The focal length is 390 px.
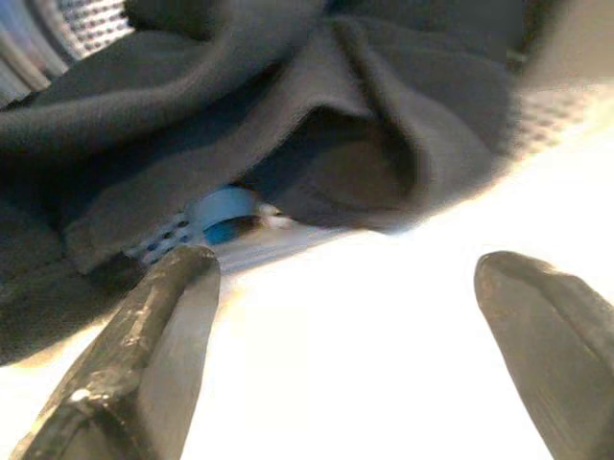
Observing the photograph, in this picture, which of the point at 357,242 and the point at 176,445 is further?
the point at 357,242

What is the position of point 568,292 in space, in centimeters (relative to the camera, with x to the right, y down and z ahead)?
(4.7, 1.2, 7.0)

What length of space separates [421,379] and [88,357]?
101 millimetres

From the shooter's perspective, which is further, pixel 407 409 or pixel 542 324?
pixel 407 409

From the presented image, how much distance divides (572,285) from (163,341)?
0.239ft

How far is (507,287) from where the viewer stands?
0.288 ft

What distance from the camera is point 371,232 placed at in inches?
6.20

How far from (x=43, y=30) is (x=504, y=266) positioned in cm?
64.1

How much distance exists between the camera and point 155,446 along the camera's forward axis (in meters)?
0.065

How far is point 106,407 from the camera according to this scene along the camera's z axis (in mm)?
55

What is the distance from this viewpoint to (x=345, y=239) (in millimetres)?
157

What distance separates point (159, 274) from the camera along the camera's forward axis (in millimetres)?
78

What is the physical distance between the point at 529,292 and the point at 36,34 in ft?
2.141

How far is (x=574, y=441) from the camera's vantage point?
6.8 centimetres

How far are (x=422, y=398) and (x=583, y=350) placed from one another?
0.229ft

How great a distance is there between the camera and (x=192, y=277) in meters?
0.078

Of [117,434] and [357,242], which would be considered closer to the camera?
[117,434]

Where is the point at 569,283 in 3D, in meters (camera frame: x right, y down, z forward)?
(0.048, 0.010, 0.073)

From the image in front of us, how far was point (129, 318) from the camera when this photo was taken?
0.065 meters

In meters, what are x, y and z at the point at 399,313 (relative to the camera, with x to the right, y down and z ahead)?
(0.031, 0.030, 0.137)
